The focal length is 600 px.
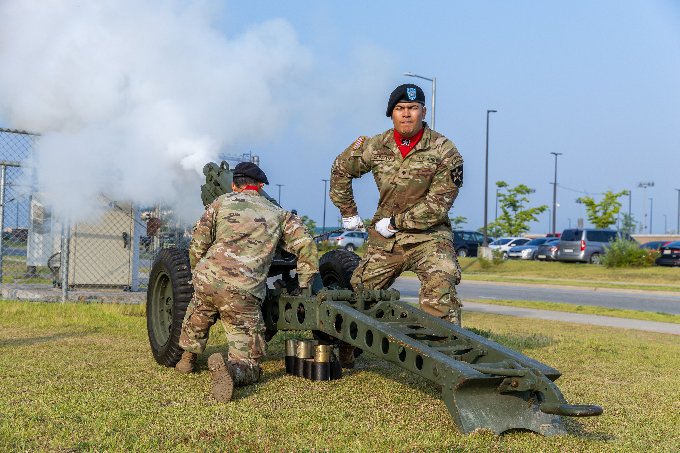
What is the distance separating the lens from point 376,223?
4.79 m

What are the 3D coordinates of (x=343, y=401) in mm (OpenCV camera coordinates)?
(25, 1162, 3957)

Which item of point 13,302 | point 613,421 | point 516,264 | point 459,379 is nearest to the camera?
point 459,379

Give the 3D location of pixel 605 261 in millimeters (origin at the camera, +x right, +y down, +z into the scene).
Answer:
(10588, 1402, 23828)

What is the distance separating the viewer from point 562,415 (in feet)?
10.6

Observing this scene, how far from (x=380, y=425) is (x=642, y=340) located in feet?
17.9

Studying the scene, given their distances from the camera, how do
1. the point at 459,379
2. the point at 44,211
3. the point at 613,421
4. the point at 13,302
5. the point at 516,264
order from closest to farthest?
the point at 459,379
the point at 613,421
the point at 13,302
the point at 44,211
the point at 516,264

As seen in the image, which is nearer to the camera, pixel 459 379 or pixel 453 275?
pixel 459 379

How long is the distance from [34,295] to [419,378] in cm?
637

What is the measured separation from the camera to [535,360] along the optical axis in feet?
15.1

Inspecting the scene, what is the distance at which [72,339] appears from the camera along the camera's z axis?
600 centimetres

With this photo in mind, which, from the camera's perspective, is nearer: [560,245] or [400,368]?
[400,368]

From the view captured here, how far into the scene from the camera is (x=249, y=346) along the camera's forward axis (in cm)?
431

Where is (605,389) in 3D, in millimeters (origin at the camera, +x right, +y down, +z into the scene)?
(2038, 1253, 4586)

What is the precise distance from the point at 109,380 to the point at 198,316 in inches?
30.6

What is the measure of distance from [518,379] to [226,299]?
2.09 m

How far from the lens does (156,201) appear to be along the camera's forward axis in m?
9.44

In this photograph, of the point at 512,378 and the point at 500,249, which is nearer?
the point at 512,378

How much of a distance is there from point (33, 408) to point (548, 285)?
1784cm

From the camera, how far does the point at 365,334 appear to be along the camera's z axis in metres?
3.83

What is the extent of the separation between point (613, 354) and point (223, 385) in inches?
167

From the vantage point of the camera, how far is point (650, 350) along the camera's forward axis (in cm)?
654

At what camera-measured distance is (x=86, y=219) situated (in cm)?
973
